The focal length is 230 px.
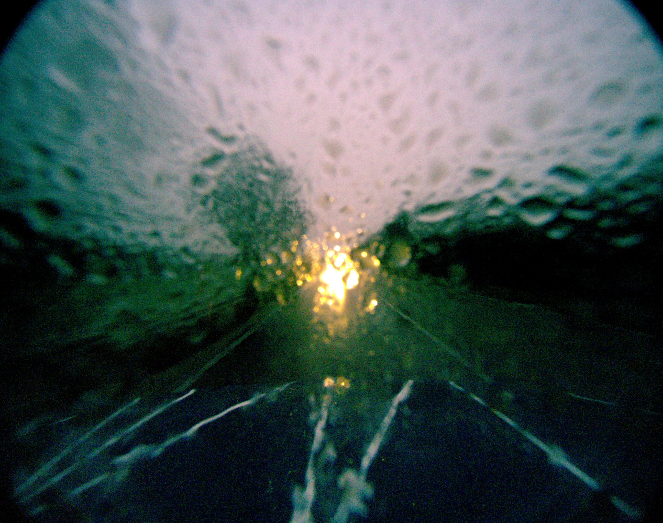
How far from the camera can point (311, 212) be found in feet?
117

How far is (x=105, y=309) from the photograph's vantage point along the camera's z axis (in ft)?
66.2

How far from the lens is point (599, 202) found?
38.7ft

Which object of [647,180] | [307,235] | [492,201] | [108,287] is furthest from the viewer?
[108,287]

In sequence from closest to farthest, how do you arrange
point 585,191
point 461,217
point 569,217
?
point 569,217
point 585,191
point 461,217

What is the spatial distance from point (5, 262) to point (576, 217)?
18.8 m

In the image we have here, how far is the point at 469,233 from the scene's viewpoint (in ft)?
65.1

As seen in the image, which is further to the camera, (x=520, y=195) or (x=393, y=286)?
(x=520, y=195)

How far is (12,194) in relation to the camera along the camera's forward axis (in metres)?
3.86

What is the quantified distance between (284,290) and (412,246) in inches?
846

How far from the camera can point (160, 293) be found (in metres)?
31.5

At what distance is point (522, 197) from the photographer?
714 inches

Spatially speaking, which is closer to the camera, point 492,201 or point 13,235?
point 13,235

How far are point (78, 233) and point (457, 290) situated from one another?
1353cm

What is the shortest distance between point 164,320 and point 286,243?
68.0ft

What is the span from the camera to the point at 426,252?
26.8 m

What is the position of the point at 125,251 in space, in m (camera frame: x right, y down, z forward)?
(-5.44, -0.34, 6.12)

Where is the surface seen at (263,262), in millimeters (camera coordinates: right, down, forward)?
(-5839, -117, 19624)

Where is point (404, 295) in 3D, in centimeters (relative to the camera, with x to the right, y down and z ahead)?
(332, 147, 1087)

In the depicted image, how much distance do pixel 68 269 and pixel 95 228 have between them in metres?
1.06

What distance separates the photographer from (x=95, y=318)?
16.7m

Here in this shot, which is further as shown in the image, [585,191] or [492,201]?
[492,201]

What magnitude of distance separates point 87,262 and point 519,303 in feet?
40.7
